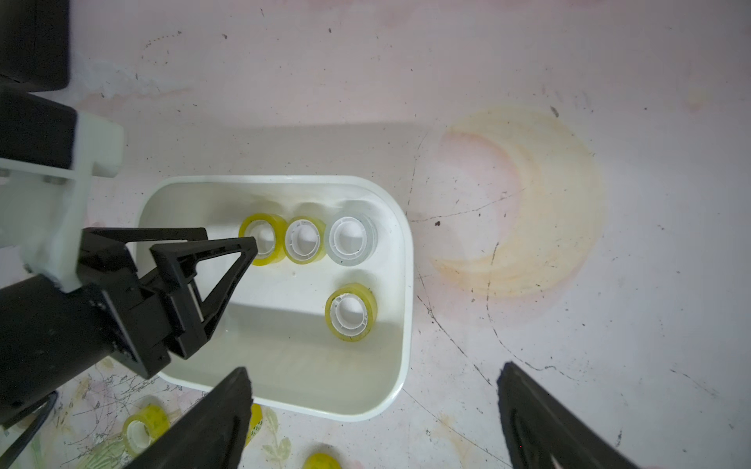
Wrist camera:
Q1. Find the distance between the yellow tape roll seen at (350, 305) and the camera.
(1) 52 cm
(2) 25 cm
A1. 2

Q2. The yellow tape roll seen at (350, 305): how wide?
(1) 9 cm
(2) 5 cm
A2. 2

